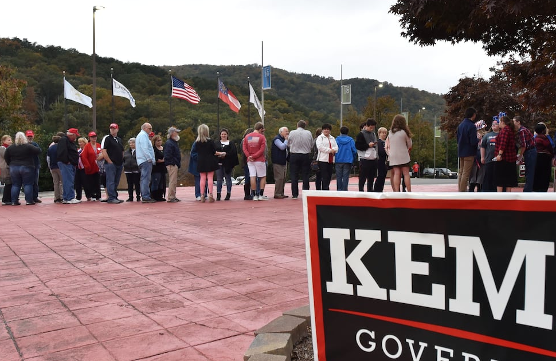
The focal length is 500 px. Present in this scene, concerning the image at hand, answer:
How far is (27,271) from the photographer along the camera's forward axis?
5504mm

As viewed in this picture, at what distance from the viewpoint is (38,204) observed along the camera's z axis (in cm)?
1396

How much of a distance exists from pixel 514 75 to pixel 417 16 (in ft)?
8.90

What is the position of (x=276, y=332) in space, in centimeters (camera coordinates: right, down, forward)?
(0, 93, 304)

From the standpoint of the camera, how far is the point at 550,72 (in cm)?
643

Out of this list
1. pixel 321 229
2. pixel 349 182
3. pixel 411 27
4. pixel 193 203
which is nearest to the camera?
pixel 321 229

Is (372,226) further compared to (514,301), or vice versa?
(372,226)

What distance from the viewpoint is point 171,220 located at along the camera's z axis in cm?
938

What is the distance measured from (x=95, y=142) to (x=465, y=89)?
20532 millimetres

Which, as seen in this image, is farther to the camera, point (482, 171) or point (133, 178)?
point (133, 178)

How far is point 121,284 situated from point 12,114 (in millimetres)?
26721

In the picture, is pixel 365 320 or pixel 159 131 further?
pixel 159 131

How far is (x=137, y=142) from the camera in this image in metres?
12.5

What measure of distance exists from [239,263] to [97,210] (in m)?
7.12

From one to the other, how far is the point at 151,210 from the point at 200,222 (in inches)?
99.9

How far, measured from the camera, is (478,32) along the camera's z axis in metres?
6.11

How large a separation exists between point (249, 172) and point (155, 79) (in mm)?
64924

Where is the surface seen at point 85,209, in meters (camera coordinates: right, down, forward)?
(-4.38, 0.67, 12.06)

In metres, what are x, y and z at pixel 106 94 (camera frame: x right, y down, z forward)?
(-23.85, -12.01, 73.89)

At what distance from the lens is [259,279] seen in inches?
190

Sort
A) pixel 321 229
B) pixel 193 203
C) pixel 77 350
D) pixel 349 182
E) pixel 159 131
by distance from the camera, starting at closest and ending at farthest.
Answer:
1. pixel 321 229
2. pixel 77 350
3. pixel 193 203
4. pixel 349 182
5. pixel 159 131

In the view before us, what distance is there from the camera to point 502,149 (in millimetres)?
8641

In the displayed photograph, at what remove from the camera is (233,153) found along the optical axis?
43.7 ft
